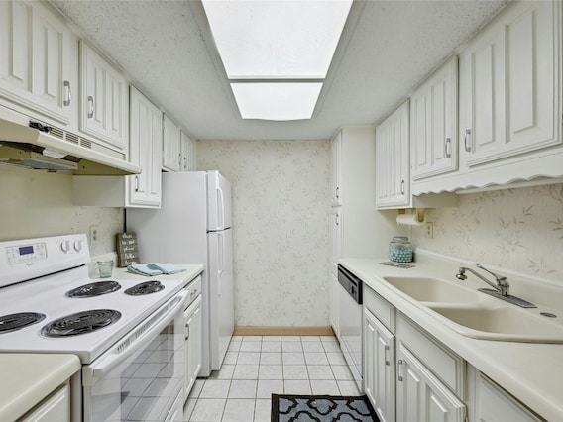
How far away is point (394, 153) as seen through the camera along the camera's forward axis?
2.34 meters

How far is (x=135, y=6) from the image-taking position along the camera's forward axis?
114 centimetres

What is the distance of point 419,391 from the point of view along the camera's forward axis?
1.26 meters

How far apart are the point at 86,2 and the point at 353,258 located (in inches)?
100

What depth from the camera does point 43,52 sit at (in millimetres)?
1087

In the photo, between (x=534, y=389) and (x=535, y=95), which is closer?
(x=534, y=389)

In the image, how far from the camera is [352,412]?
193 cm

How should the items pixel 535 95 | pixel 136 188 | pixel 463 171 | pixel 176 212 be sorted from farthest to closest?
1. pixel 176 212
2. pixel 136 188
3. pixel 463 171
4. pixel 535 95

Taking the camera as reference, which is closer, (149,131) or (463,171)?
(463,171)

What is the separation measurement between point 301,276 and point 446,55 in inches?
97.1

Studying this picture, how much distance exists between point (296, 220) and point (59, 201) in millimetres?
2270

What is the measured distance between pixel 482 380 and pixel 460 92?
136 cm

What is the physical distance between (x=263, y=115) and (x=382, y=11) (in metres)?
1.33

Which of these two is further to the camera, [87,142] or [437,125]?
[437,125]

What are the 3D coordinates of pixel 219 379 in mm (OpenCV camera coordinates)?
(-523, 1410, 2270)

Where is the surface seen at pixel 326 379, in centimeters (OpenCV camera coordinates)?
(37, 140, 230)

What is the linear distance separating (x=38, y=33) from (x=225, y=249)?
6.19ft

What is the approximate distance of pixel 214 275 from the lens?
2279mm

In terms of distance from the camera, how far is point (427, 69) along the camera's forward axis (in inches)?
66.5

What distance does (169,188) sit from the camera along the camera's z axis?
225 cm

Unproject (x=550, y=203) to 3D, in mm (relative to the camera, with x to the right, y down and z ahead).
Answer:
(1258, -35, 1347)

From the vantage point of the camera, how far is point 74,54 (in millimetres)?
1266

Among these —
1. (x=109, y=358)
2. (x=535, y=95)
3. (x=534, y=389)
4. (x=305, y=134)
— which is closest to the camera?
(x=534, y=389)
